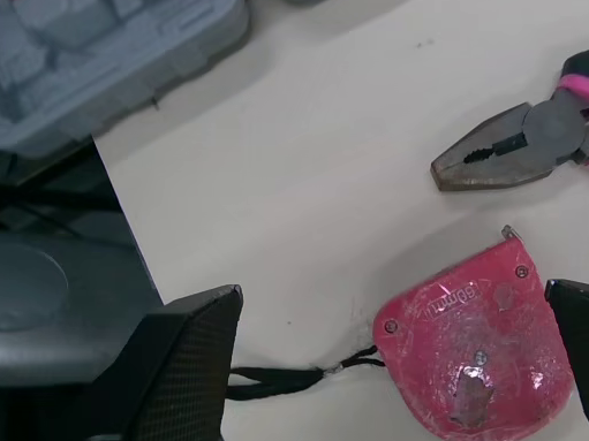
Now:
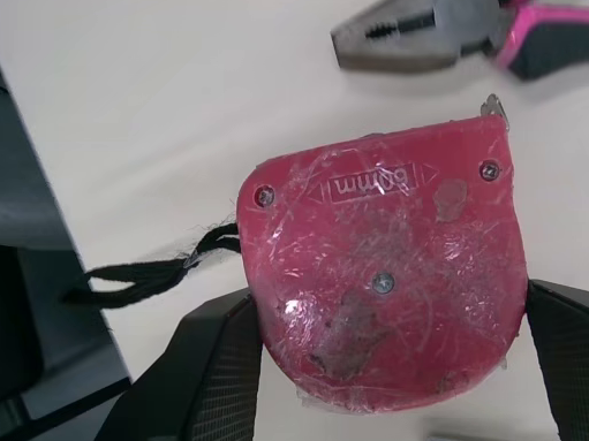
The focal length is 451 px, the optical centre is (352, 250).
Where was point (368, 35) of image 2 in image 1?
[466, 160]
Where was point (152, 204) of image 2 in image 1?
[273, 335]
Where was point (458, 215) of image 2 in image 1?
moved
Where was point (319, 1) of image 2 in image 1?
[411, 135]
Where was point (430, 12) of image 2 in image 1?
[520, 132]
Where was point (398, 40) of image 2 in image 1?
[494, 161]
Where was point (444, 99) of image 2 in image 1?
[542, 207]
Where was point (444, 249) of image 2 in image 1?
moved
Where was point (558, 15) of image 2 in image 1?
out of view
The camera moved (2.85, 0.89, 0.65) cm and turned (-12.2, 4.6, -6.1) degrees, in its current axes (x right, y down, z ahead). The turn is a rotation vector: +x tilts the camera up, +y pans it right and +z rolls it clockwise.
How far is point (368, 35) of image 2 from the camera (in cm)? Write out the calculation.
In image 1: (466, 160)
Lens distortion: small
Without the rotation = (466, 160) rotated by (12.2, -4.6, 6.1) degrees = (449, 69)
Parallax in x = 449 − 368 = 81 px
Pixels from centre = 449 − 352 = 97 px
Depth = (focal length × move right − pixels from centre × move ahead) / parallax = (451 × 2.85 − 97 × 0.65) / 81 = (1285.35 − 63.05) / 81 = 1222.3 / 81 = 15.1 cm
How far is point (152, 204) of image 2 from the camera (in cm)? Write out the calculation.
In image 1: (273, 335)
Lens distortion: small
Without the rotation = (273, 335) rotated by (12.2, -4.6, 6.1) degrees = (233, 228)
Parallax in x = 233 − 152 = 81 px
Pixels from centre = 233 − 352 = -119 px
Depth = (focal length × move right − pixels from centre × move ahead) / parallax = (451 × 2.85 − (-119) × 0.65) / 81 = (1285.35 − (-77.35)) / 81 = 1362.7 / 81 = 16.8 cm
